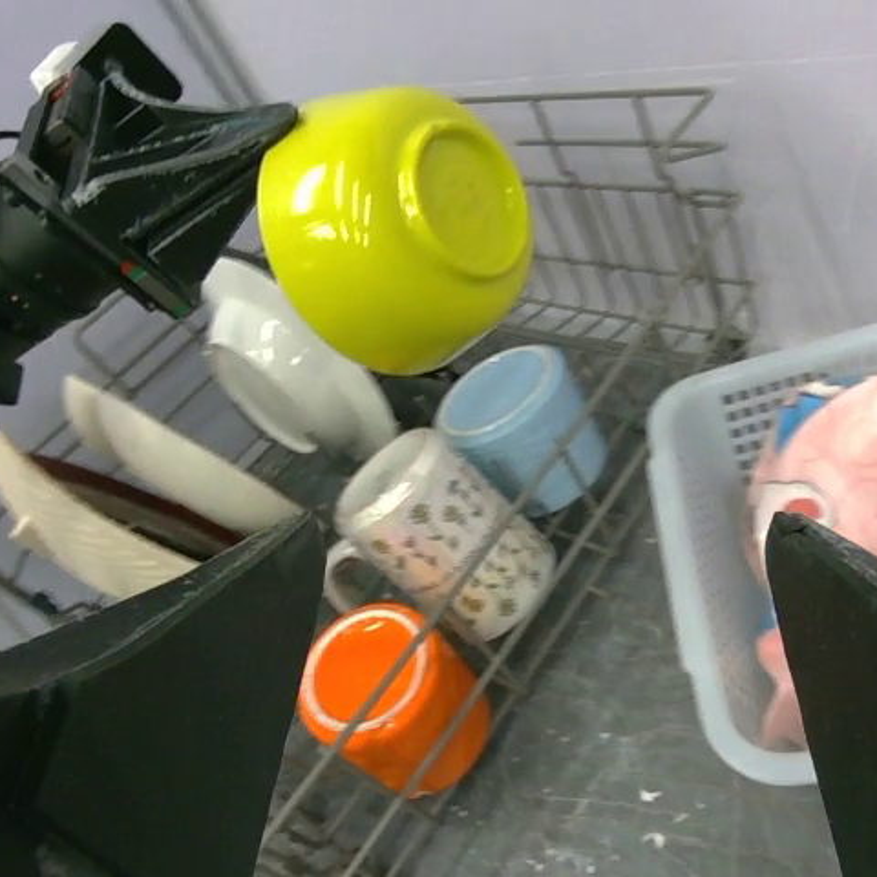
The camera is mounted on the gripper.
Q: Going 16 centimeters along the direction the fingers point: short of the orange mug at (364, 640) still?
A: no
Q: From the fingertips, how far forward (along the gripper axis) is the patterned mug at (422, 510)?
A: 17.5 centimeters.
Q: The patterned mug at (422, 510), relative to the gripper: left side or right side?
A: Left, that's it.
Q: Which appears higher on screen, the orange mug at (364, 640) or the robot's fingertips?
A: The robot's fingertips are higher in the image.
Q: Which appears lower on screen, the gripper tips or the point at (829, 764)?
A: In the camera image, the point at (829, 764) appears lower than the gripper tips.
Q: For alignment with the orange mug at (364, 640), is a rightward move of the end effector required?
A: no
